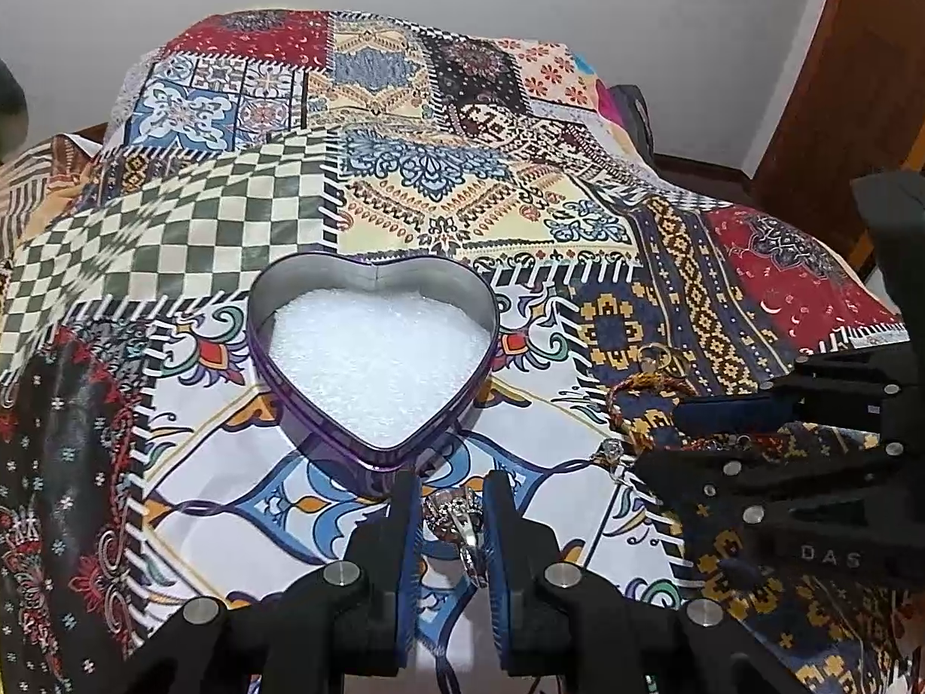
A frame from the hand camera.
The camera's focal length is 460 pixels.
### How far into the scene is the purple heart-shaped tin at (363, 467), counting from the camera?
14.5 cm.

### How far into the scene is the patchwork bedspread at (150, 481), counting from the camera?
13.6 cm.

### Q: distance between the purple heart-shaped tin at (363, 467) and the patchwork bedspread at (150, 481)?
8.1 cm.

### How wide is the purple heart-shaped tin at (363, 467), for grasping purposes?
7.9 cm.

